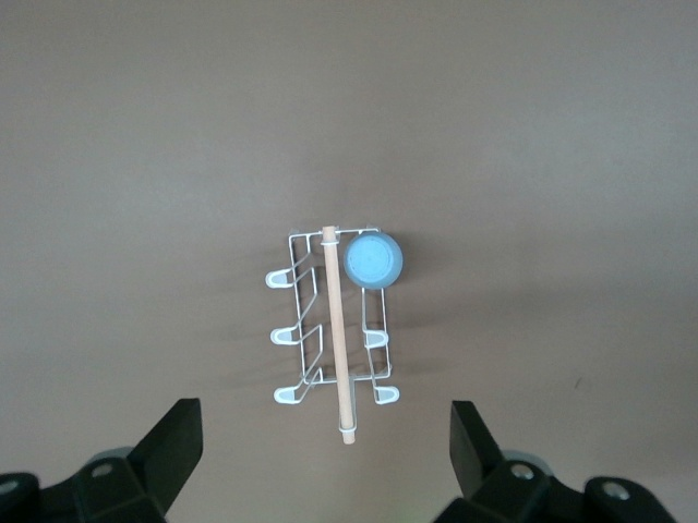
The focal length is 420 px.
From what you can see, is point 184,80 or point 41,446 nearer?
point 184,80

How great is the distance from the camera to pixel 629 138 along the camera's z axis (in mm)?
615

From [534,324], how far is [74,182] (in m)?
0.722

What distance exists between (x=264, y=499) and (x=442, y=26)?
0.773m

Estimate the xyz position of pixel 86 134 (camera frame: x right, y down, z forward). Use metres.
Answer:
(-0.385, -0.191, 0.608)

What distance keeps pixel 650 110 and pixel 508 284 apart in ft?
1.063

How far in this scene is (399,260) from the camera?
0.485 meters

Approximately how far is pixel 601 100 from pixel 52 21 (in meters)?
0.788

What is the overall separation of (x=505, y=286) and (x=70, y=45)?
720 millimetres

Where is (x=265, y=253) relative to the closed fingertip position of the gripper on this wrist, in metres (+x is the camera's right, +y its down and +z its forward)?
(-0.119, -0.081, 0.468)

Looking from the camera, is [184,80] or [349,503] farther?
[349,503]

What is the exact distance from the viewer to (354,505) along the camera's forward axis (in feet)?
2.244

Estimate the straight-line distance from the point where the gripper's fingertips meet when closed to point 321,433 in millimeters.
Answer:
545

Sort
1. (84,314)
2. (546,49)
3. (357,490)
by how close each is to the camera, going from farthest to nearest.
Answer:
1. (357,490)
2. (84,314)
3. (546,49)

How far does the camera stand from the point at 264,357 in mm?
652

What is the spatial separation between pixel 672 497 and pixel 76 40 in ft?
3.776

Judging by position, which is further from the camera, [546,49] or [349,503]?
[349,503]

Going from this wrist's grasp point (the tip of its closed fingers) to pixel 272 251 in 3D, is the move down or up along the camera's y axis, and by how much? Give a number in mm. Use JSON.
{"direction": "up", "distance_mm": 85}

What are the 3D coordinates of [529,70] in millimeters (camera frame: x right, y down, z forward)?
(254, -282, 602)

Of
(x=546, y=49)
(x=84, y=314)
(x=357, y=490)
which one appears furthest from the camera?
(x=357, y=490)

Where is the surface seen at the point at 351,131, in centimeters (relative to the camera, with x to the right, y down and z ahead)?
(-0.1, -19.5, 61.1)

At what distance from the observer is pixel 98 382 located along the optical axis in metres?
0.654

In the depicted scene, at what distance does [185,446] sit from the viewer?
0.455ft

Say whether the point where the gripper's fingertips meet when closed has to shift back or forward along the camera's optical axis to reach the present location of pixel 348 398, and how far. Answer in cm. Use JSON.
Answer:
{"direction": "forward", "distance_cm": 31.4}

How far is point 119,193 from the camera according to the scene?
61.9 cm

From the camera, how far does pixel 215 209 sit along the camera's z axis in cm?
62.3

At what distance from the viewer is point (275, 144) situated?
61.2 centimetres
